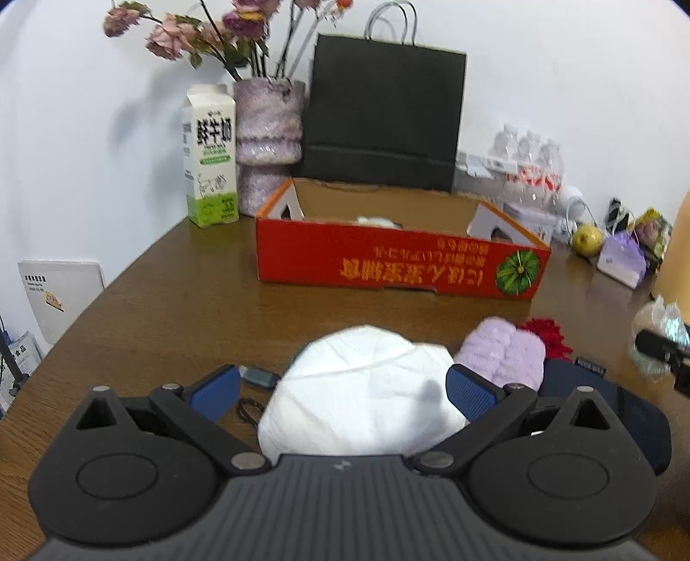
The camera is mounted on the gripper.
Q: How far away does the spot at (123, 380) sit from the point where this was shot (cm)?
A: 19.0 centimetres
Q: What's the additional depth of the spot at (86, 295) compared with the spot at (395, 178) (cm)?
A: 19.5 centimetres
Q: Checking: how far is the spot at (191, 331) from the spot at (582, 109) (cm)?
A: 88.6 centimetres
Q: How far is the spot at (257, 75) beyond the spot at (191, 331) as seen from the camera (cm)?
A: 15.8 centimetres
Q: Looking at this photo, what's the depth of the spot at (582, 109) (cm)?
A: 52.2 centimetres
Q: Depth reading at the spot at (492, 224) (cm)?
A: 45.4 centimetres
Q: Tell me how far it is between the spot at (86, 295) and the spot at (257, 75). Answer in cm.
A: 75.4 centimetres
